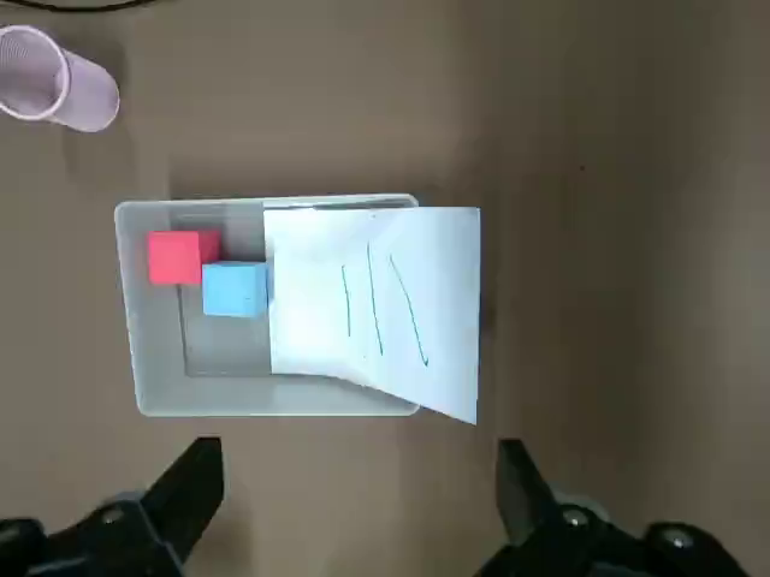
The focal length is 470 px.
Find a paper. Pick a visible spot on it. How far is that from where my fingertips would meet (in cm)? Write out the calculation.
Where the fingertips would meet: pixel (362, 446), depth ≈ 15.6 cm
Paper: pixel (375, 289), depth ≈ 56.0 cm
Ahead = object depth - fingertip depth = 56.0 - 15.6 = 40.4 cm
Right of the fingertips ≈ -0.5 cm
Down from the fingertips ≈ -5.8 cm
Total distance = √(ahead² + right² + down²) = √(40.4² + (-0.5)² + (-5.8)²) = 40.8 cm
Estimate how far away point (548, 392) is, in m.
0.613
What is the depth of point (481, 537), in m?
0.653
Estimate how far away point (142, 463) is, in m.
0.651
